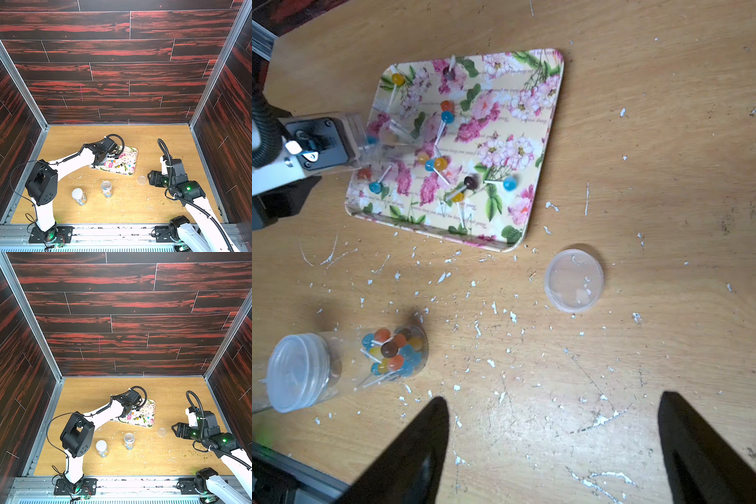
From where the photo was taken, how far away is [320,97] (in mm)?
563

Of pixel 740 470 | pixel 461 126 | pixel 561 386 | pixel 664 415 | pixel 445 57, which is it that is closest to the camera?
pixel 740 470

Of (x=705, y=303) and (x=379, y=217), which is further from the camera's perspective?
(x=379, y=217)

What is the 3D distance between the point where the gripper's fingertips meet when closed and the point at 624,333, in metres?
0.163

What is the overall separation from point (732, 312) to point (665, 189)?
0.106 m

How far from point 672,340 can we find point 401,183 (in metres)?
0.366

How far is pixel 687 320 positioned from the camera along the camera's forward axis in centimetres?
20.6

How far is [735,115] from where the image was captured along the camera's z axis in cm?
20.8

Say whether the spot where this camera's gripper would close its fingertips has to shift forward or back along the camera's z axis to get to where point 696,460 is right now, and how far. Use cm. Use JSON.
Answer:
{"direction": "back", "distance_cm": 2.6}

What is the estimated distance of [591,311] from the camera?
249mm

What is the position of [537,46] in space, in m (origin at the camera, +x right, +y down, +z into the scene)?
(0.042, -0.225, 0.328)

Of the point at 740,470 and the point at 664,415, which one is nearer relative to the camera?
the point at 740,470

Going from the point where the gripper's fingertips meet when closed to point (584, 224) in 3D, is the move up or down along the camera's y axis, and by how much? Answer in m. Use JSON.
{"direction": "up", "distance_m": 0.075}

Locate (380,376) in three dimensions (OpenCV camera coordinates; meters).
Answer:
(-0.119, 0.116, 0.306)

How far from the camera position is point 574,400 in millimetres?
245

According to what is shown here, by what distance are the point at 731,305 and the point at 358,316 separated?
0.427m

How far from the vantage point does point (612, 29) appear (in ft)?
0.919

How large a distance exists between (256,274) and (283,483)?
0.322m

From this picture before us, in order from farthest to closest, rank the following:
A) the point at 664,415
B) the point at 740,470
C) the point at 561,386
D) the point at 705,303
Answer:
the point at 561,386
the point at 705,303
the point at 664,415
the point at 740,470

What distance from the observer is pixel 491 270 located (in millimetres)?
313

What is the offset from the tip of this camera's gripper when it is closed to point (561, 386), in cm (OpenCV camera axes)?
(3.8, 6.4, 15.9)

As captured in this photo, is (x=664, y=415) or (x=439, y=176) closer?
(x=664, y=415)

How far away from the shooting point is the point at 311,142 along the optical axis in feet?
0.742

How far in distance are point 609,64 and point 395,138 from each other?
11.88 inches

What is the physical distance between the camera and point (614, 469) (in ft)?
0.721

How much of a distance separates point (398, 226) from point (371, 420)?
22.1 cm

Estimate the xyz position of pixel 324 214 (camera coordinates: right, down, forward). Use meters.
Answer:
(-0.274, -0.054, 0.493)
